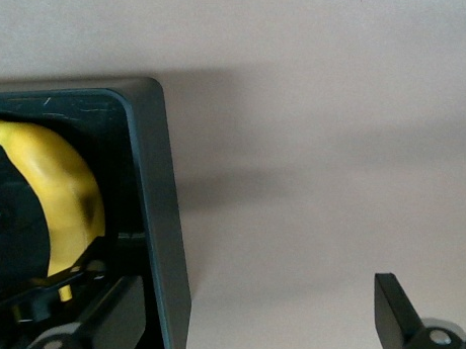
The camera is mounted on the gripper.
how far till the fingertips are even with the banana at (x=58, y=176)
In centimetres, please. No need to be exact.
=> 11cm
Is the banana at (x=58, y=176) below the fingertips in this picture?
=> No
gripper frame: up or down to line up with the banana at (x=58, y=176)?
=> Up
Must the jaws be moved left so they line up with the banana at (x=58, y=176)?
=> Yes
